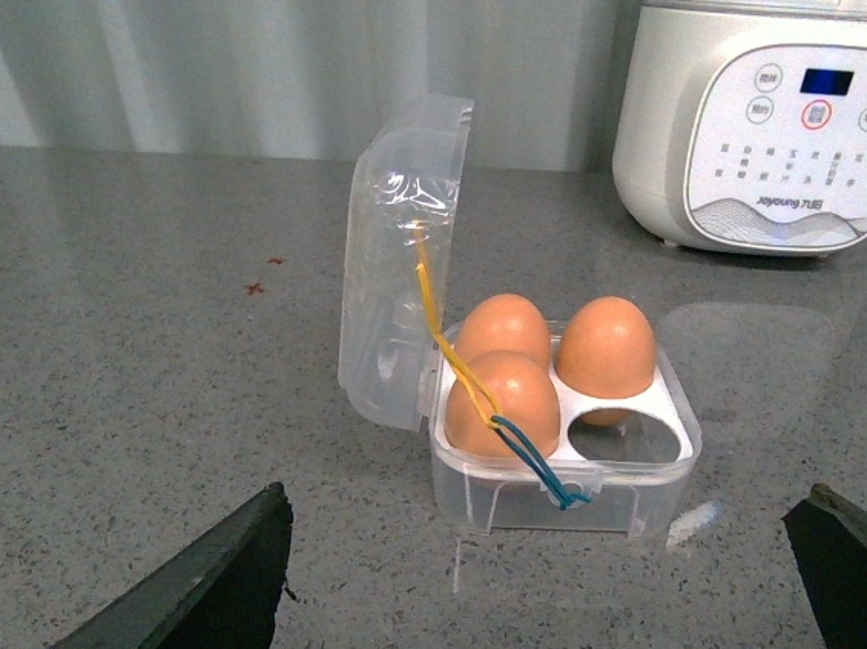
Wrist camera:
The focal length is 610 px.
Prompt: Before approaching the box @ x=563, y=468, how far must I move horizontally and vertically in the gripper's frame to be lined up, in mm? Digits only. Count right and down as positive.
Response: 18, 62

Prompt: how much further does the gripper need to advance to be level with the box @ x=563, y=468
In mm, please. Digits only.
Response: 88

